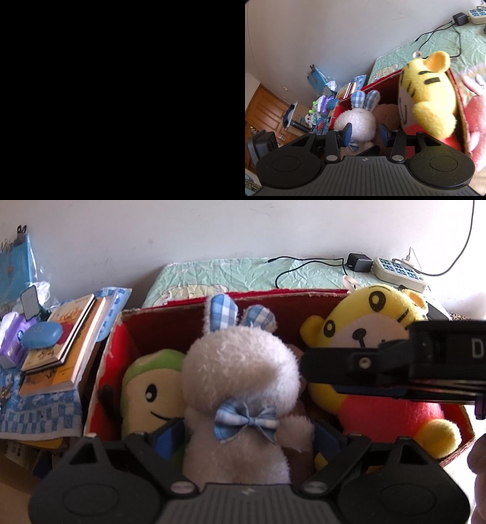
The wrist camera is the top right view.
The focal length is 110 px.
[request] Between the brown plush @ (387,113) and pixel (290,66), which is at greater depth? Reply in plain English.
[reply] Pixel (290,66) is farther.
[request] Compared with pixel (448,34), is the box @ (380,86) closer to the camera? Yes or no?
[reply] Yes.
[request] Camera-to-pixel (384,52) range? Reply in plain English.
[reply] Maybe 56.5 cm.
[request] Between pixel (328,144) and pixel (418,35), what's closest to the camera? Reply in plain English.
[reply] Should be pixel (328,144).
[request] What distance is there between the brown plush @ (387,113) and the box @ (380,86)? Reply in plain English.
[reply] Best guess: 5.5 cm.
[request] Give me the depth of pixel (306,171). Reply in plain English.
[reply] About 4.1 cm from the camera.
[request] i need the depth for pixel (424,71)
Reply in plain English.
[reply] Looks like 9.9 cm.
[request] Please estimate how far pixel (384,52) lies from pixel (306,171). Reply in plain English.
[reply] About 60.8 cm, straight-line.
